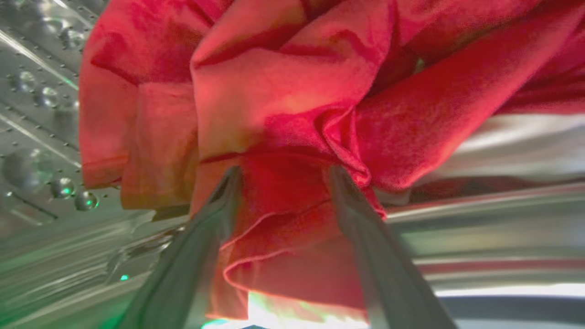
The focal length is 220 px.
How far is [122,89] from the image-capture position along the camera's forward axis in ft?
0.49

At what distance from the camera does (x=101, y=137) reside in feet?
0.50

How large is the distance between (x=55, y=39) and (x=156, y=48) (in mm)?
71

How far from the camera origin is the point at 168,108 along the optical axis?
13.0 centimetres

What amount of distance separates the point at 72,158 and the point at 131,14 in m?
0.11

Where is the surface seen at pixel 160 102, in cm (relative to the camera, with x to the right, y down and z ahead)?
(-7.6, -3.3, 12.9)

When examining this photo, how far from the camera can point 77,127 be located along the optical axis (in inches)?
6.05

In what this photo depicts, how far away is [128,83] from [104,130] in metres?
0.04

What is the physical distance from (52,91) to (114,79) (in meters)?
0.04

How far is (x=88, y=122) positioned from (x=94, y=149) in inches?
0.73

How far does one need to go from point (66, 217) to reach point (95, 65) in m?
0.11

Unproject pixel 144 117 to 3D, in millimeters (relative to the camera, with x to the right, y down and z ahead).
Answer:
(-87, -24, 132)

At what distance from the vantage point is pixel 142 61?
15.6 centimetres

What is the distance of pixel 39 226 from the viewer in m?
0.15

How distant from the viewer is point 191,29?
0.501 ft

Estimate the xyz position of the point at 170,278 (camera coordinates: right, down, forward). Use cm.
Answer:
(-3.4, 3.3, 6.2)

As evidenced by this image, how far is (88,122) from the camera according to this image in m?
0.15

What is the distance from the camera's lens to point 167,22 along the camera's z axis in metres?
0.15
